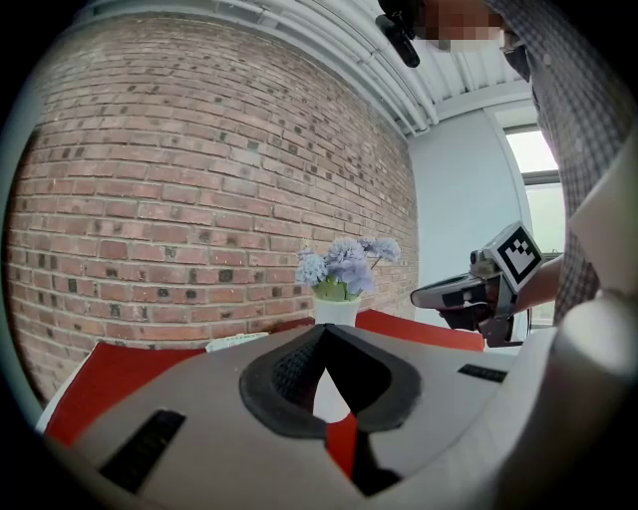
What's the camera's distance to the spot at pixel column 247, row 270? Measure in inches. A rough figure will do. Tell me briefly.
Maybe 18 inches.
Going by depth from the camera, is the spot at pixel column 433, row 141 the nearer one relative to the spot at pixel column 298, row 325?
no
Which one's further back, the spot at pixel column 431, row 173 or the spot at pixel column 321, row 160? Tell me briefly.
The spot at pixel column 431, row 173 is the farther one.
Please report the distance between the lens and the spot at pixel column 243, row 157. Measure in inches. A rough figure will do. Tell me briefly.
That's 17 inches.
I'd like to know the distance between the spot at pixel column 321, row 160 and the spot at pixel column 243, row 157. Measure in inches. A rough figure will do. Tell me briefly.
14 inches
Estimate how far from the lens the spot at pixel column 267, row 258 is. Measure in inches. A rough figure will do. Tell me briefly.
Depth: 20 inches.
